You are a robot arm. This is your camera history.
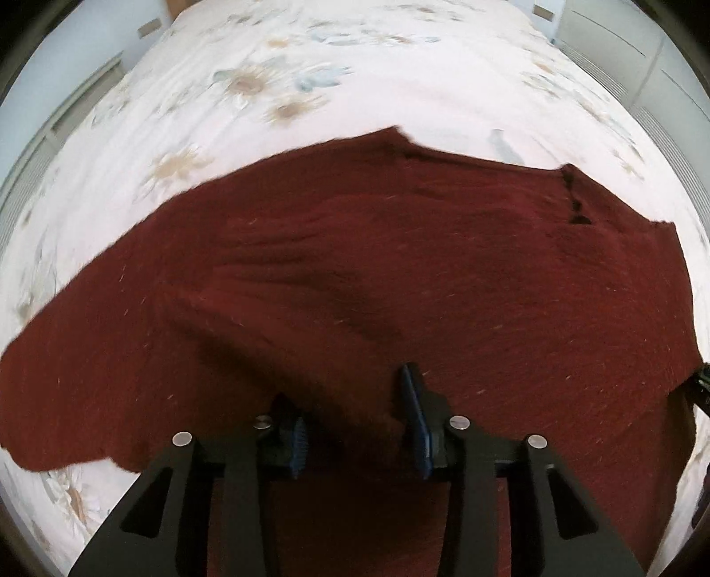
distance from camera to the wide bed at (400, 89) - 19.7 cm
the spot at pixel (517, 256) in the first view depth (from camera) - 12.9 cm
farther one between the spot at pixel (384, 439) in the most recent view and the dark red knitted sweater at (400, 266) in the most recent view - the dark red knitted sweater at (400, 266) in the most recent view
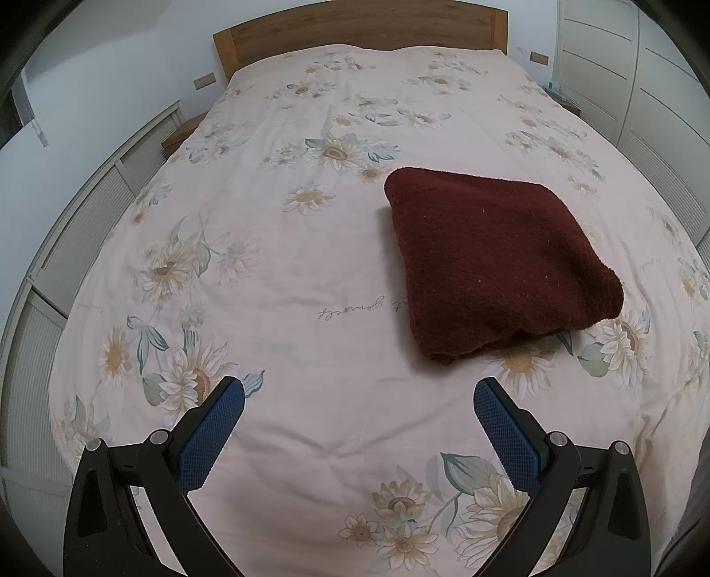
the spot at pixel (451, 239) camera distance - 25.2 cm
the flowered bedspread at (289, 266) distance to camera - 35.3 cm
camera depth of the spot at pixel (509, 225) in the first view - 13.6 cm
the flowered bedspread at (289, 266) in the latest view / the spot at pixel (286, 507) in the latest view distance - 28.9 cm
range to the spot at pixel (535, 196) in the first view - 14.8 cm
